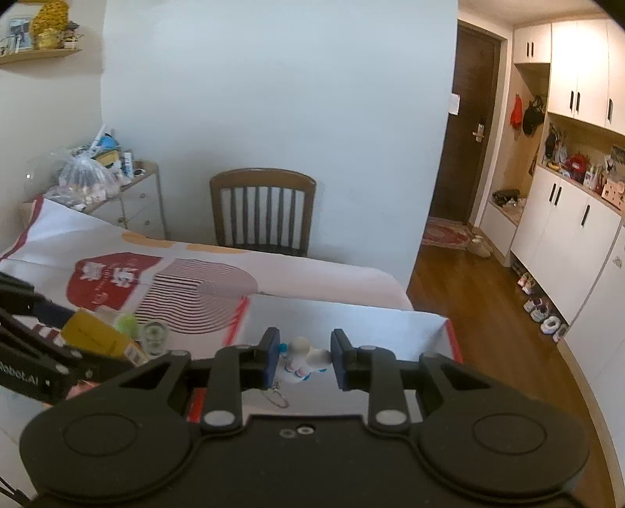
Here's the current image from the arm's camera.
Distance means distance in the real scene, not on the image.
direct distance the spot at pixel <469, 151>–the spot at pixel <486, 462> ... 3.09 meters.
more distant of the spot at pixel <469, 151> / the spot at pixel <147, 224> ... The spot at pixel <469, 151>.
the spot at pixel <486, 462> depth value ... 0.04 meters.
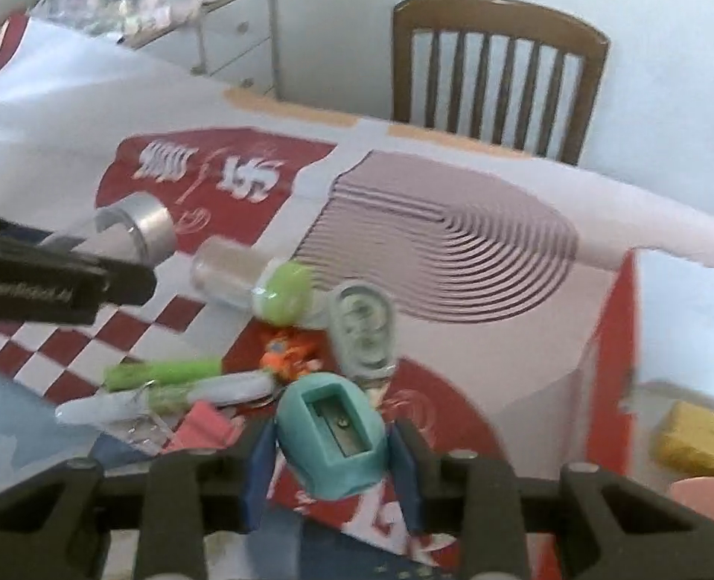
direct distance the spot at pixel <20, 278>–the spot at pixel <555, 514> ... 0.14 meters.
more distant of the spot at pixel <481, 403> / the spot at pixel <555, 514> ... The spot at pixel <481, 403>.
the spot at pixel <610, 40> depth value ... 0.99 meters.
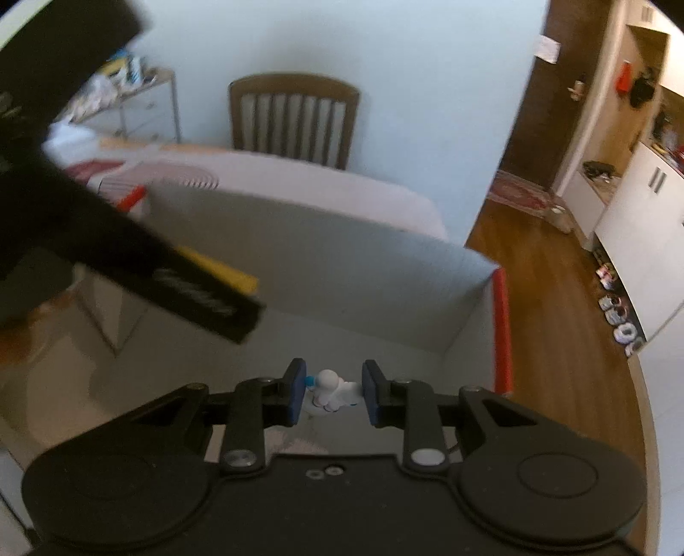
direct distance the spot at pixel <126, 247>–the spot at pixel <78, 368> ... 0.18 meters.
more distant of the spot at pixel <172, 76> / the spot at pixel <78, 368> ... The spot at pixel <172, 76>.
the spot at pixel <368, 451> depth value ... 0.20 meters.
